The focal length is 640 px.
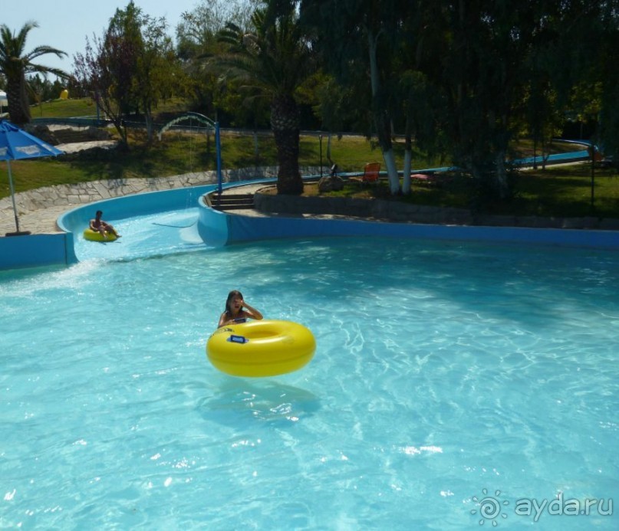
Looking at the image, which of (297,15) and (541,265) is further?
(297,15)

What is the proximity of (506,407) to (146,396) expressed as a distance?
14.1 ft

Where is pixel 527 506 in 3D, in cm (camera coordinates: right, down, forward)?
(186, 206, 551)

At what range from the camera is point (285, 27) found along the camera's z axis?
2050 centimetres

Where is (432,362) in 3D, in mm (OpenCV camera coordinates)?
(1672, 1327, 8773)

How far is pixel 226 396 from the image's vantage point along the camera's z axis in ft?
25.6

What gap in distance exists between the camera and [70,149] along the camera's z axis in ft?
98.8

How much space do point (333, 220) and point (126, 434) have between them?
1209 cm

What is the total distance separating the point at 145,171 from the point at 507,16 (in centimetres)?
1798

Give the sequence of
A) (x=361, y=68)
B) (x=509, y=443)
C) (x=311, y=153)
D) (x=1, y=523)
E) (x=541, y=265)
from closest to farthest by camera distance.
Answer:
(x=1, y=523)
(x=509, y=443)
(x=541, y=265)
(x=361, y=68)
(x=311, y=153)

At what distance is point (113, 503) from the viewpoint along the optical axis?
5715mm

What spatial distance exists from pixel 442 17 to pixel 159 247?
1068 cm

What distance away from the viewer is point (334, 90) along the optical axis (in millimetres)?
22719

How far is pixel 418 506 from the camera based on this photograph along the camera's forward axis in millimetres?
5590

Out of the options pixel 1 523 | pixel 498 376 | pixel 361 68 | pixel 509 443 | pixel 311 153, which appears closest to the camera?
pixel 1 523

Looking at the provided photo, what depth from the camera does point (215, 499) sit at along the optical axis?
18.8ft

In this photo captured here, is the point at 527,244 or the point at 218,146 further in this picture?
the point at 218,146

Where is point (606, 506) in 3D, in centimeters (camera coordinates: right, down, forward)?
(250, 202, 541)

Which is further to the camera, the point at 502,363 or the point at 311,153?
the point at 311,153

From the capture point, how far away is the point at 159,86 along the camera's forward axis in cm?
3256

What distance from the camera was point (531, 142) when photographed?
40.3 m

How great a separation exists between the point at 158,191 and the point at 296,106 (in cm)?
896

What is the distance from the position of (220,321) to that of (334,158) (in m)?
27.9
